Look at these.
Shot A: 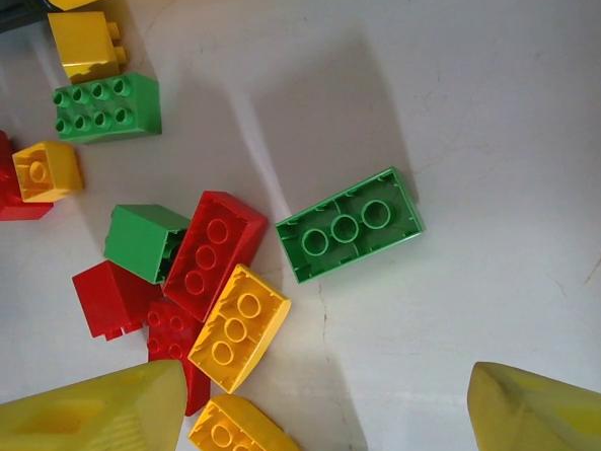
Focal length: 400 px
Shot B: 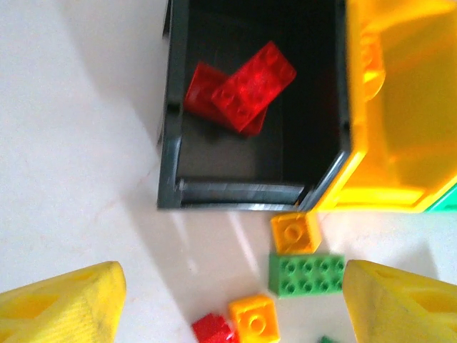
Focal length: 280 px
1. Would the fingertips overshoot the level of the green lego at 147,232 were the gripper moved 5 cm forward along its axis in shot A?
no
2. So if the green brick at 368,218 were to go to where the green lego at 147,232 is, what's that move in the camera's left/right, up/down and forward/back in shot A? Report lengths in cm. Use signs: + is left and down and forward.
11.3, 0.6, 2.9
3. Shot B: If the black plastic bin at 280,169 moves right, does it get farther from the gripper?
yes
